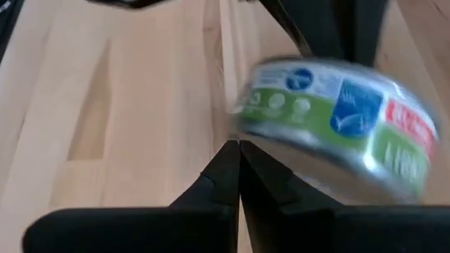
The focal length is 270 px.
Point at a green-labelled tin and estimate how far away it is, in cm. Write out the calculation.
Position in the image: (321, 105)
Edge pixels: (316, 181), (366, 68)
Size in the image = √((366 - 316)² + (181 - 68)²) = 124 px
True size ≈ 4.4 cm
Depth = focal length · true size / size in the image = 270 · 4.4 / 124 = 9.6 cm
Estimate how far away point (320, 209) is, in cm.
5.7
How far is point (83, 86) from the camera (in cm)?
22.7
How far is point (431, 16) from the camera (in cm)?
18.3
